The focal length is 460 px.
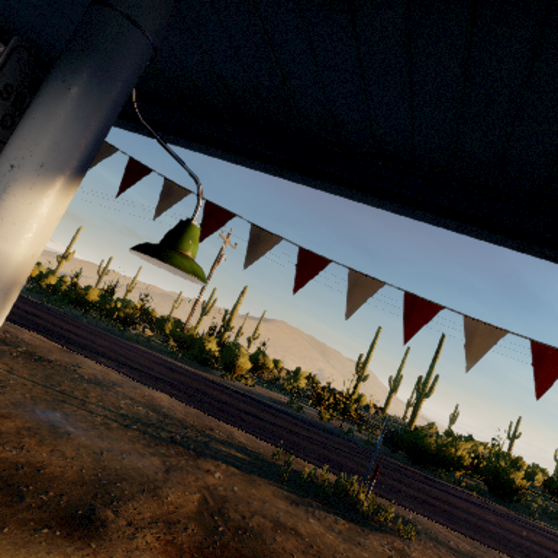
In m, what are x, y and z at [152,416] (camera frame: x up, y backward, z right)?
(-2.97, -10.28, -2.63)

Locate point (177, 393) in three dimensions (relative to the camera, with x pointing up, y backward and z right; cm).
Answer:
(-338, -1400, -289)

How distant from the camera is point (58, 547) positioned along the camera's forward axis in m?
4.44

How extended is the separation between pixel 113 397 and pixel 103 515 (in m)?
5.70

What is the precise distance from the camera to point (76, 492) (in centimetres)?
566

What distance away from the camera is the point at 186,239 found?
2.86 meters

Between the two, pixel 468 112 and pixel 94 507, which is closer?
pixel 468 112

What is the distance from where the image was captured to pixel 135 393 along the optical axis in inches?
472

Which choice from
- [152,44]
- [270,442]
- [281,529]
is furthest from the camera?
[270,442]

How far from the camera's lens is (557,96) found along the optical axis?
2.37 meters

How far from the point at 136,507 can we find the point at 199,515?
2.93ft

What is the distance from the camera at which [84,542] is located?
462 cm

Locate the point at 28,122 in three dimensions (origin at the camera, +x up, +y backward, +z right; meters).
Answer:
(0.58, -1.88, -0.92)

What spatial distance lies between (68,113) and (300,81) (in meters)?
1.95

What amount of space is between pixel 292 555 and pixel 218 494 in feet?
5.42

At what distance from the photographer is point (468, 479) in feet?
74.7

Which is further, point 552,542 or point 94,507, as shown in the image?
point 552,542

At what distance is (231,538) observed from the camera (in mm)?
5837

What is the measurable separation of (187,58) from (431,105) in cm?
201

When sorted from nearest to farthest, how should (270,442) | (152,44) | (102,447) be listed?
(152,44)
(102,447)
(270,442)

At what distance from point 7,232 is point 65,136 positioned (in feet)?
1.37

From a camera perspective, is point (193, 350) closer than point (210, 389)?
No

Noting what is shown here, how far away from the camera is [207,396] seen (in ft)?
52.1
